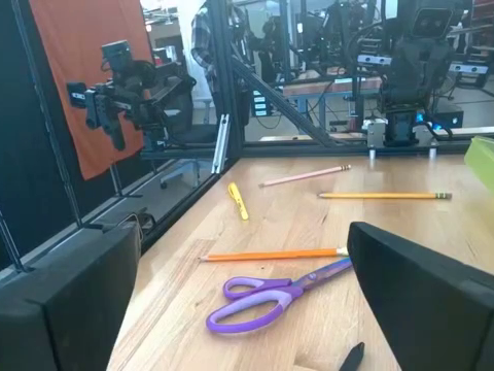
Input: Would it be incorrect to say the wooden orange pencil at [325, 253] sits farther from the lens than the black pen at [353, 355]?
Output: no
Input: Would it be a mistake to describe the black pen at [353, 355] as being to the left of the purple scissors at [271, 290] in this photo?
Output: yes
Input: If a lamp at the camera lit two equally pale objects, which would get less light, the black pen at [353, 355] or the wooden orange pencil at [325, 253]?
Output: the wooden orange pencil
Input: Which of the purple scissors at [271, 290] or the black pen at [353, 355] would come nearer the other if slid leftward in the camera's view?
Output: the black pen
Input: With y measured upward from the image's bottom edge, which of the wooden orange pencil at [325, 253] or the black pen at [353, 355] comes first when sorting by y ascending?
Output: the black pen
